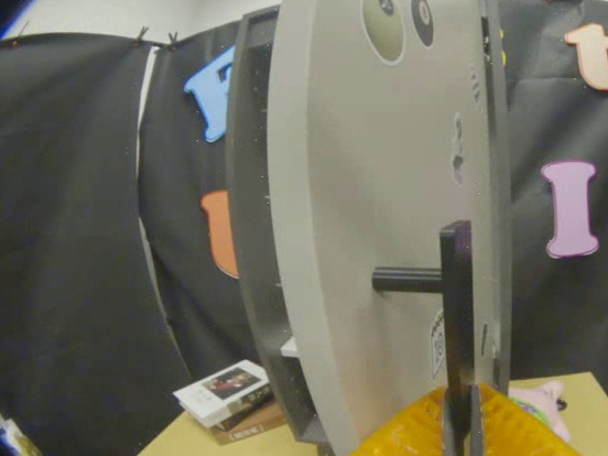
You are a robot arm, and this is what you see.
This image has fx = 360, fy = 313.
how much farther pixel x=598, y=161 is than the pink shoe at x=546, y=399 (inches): 8.4
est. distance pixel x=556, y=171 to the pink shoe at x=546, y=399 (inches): 28.7
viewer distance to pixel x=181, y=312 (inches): 47.7
